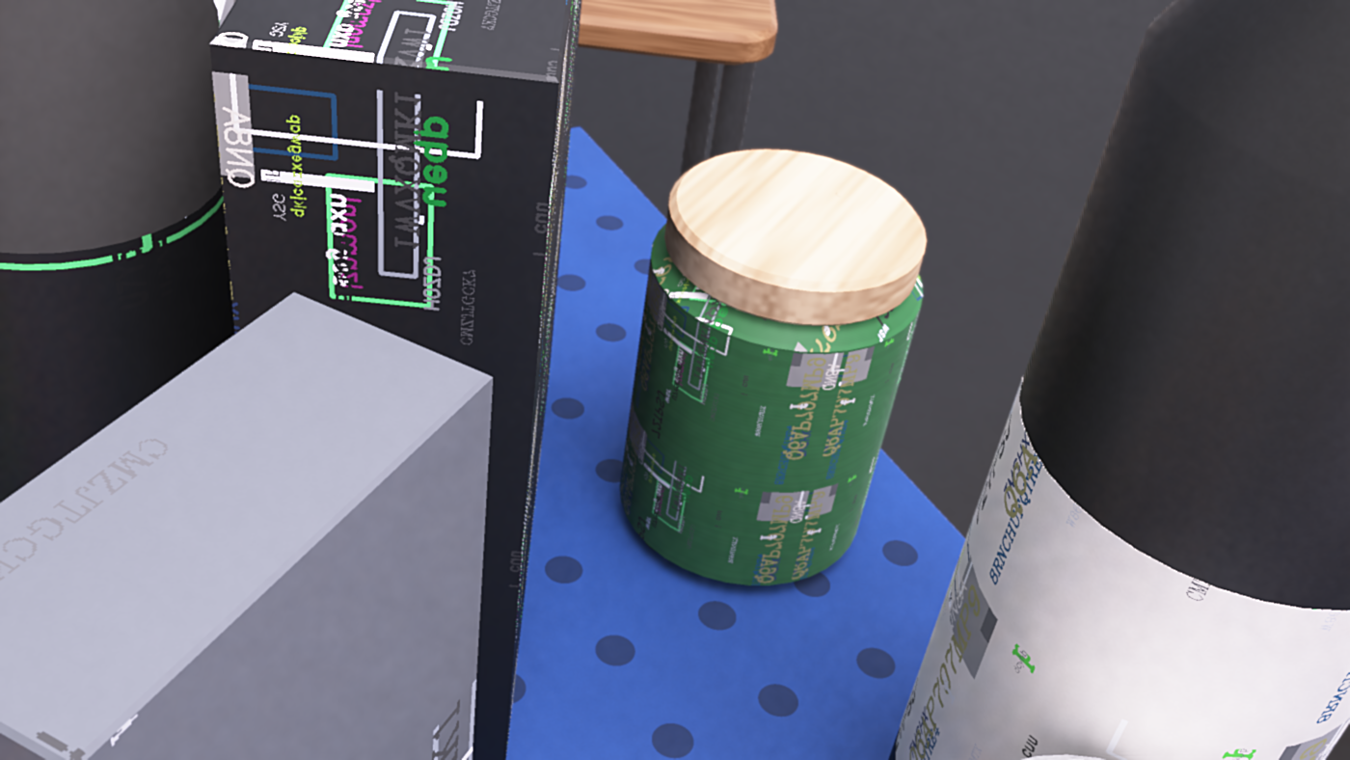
**From the camera, how far is the jar at pixel (768, 363)?
A) 32.1 inches
B) 7.3 inches
C) 15.3 inches
D) 67.4 inches**
C

**What's the distance from my viewpoint to the surface at (781, 436)?
A) 15.9 inches
B) 9.5 inches
C) 44.0 inches
D) 26.5 inches**
A

**Less than 22 inches from the camera: is that where the surface at (291, 291) is?
A) No
B) Yes**
B

**distance from camera to the surface at (568, 240)?
A) 23.5 inches
B) 6.4 inches
C) 12.3 inches**
A

**Please compare the surface at (899, 281) and the surface at (1320, 756) and say which is nearer to the camera.
A) the surface at (899, 281)
B) the surface at (1320, 756)**
B

**Depth of the surface at (692, 262) from the viewer?
A) 15.3 inches
B) 10.6 inches
C) 7.3 inches
D) 22.2 inches**
A

**From the camera, how far is the surface at (1344, 745)?
A) 15.4 inches
B) 27.7 inches
C) 49.7 inches**
C

**what is distance between the jar at pixel (768, 363) and the surface at (1320, 756)
A) 14.4 inches
B) 6.6 inches**
B

